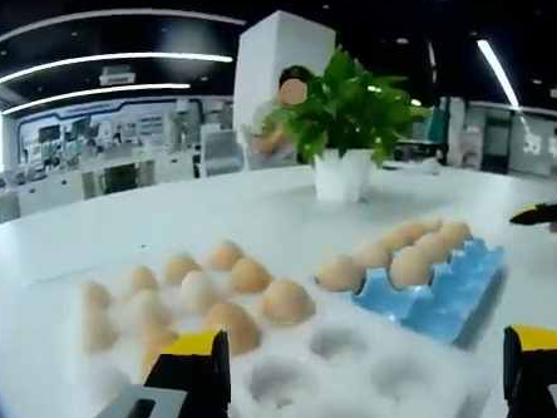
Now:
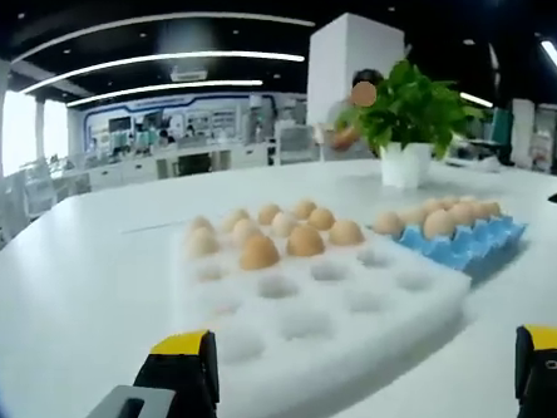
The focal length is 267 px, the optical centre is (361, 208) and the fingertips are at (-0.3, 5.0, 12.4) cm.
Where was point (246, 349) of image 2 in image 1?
out of view
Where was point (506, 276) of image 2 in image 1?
[497, 320]
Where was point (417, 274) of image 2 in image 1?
[401, 365]
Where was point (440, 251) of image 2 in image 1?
[421, 310]
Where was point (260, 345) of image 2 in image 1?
out of view
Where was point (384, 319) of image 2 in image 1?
out of view
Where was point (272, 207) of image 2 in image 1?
[183, 259]
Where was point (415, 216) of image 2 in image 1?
[375, 255]
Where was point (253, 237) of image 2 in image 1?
[155, 326]
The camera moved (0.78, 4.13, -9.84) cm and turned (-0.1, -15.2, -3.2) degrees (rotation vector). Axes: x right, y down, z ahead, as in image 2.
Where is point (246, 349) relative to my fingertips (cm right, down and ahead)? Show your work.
Match in image 1: out of view, so can't triangulate
Estimated depth ≈ 13.6 cm
Right of the camera ≈ -7.0 cm
Down from the camera ≈ 8.6 cm
From the fingertips = (right, down, depth) − fingertips = (-7.0, 8.6, 13.6) − (-0.3, 5.0, 12.4) = (-6.7, 3.6, 1.2) cm
Would the fingertips close on that exact spot? no
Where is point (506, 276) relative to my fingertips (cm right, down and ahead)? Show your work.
Match in image 1: (497, 320)
Lens distortion: noticeable, but triangulation still works here
With the camera's turn undone = (497, 320) rotated by (0.1, 15.2, 3.2) degrees = (594, 353)
Shift in x = 594 − 506 = 88 px
Pixels from centre = 594 − 361 = 233 px
Depth = (focal length × move right − pixels from centre × move ahead) / shift = (267 × 0.78 − 233 × (-9.84)) / 88 = (208.26 − (-2292.72)) / 88 = 2500.98 / 88 = 28.4 cm
Right of the camera ≈ 17.7 cm
Down from the camera ≈ 8.3 cm
From the fingertips = (right, down, depth) − fingertips = (17.7, 8.3, 28.4) − (-0.3, 5.0, 12.4) = (18.0, 3.3, 16.0) cm
Would the fingertips close on that exact spot? no
